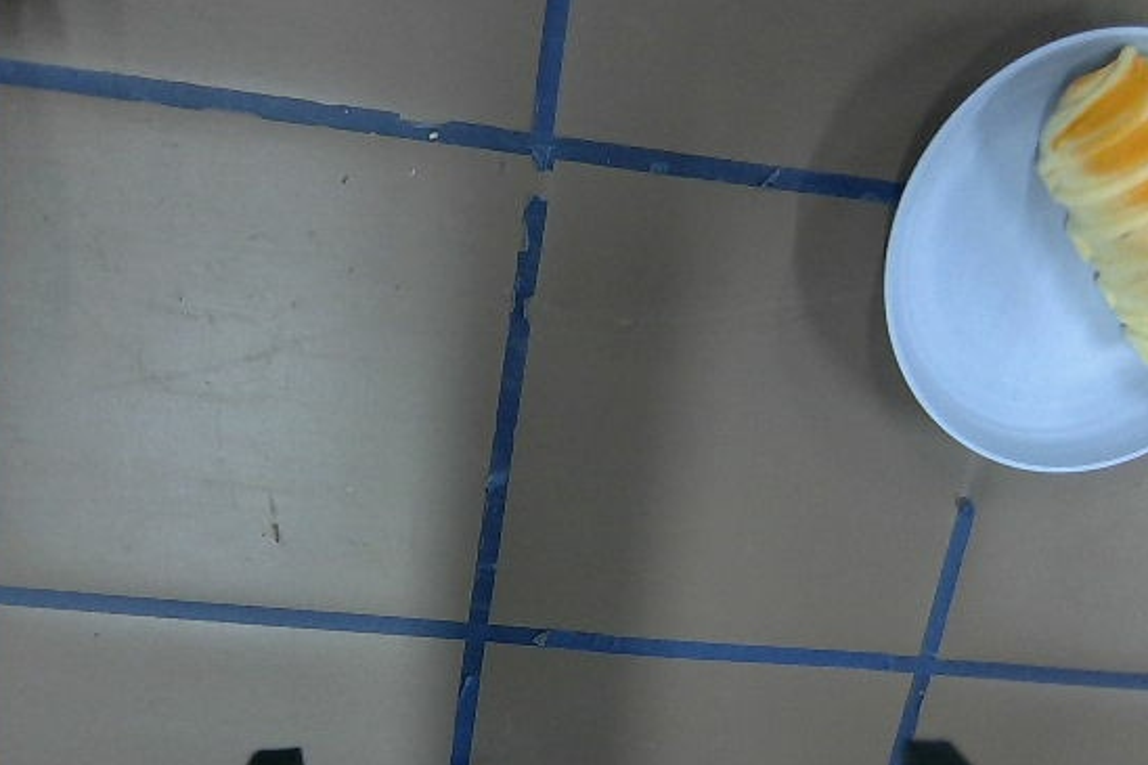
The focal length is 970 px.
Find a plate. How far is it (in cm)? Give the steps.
Pixel: (998, 351)
Opposite edges: (1033, 51), (1033, 470)
Size in pixels = 470 - 51 = 419 px
Physical size ≈ 19.2 cm
Depth = focal length * physical size / size in pixels = 970 * 19.2 / 419 = 44.4 cm
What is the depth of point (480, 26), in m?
0.410
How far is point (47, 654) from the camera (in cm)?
47.5
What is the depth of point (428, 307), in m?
0.442
